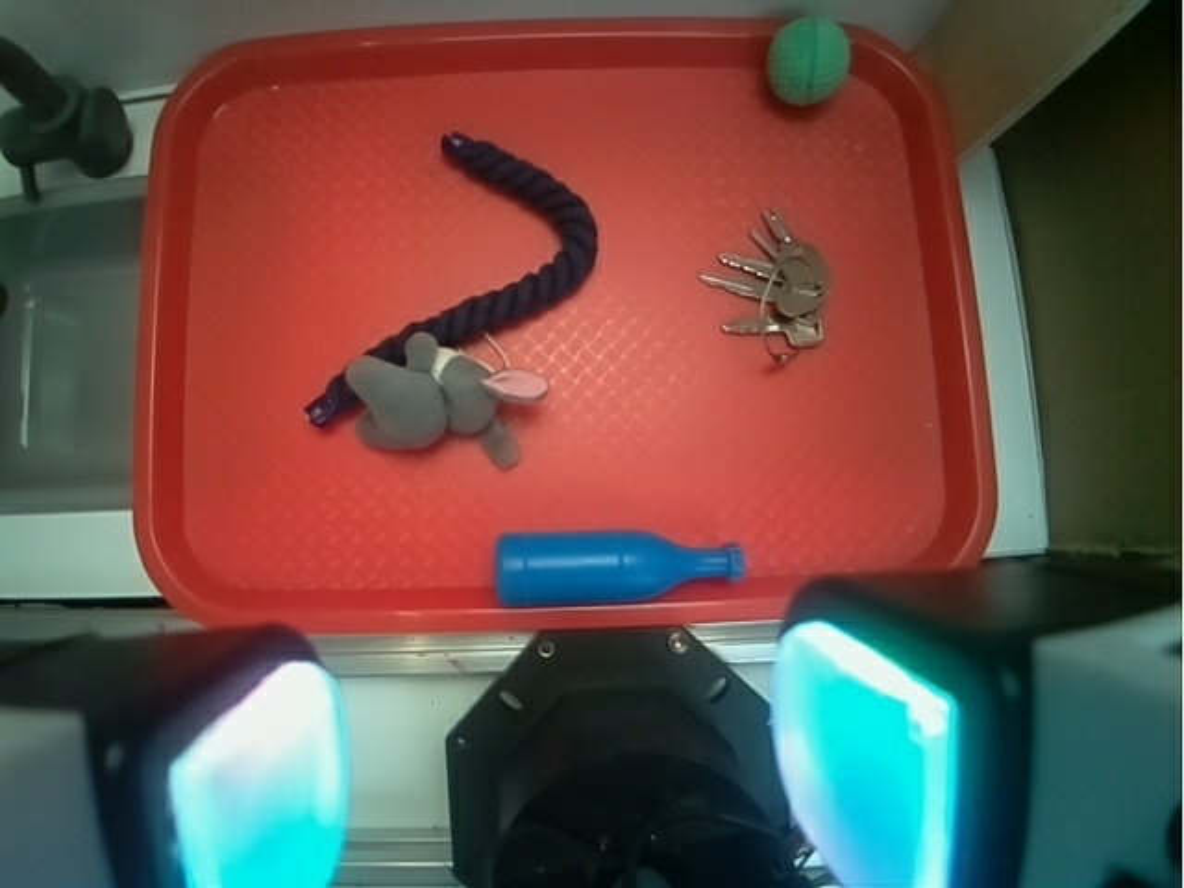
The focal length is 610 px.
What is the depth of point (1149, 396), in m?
0.25
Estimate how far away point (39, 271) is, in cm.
30.6
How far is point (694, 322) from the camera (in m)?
0.31
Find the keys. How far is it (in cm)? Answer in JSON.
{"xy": [781, 296], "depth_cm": 30.3}
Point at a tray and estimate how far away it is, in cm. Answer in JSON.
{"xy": [278, 185], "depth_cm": 30.6}
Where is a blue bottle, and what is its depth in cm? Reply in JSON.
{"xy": [609, 568], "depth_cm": 26.9}
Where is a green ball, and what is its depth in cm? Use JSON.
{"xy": [809, 60], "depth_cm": 28.6}
